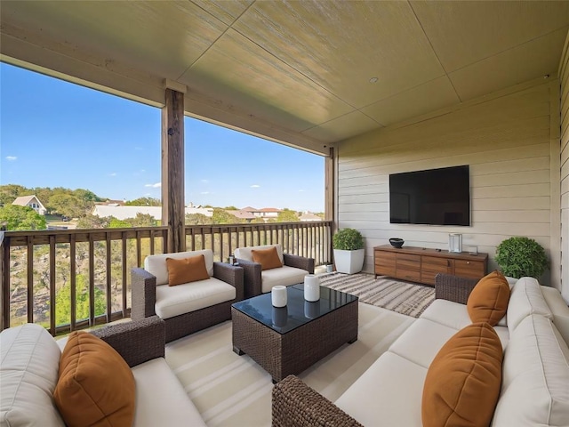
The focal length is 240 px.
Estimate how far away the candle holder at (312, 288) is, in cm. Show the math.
Edge pixels: (311, 274), (311, 302)
Physical size ≈ 25.6 cm
Size in pixels = 302 - 274 = 28 px
Distance = focal length × physical size / size in pixels = 240 × 25.6 / 28 = 219.4 cm
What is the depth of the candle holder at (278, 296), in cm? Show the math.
Edge pixels: (279, 285), (279, 307)
Physical size ≈ 19.4 cm
Size in pixels = 307 - 285 = 22 px
Distance = focal length × physical size / size in pixels = 240 × 19.4 / 22 = 211.6 cm
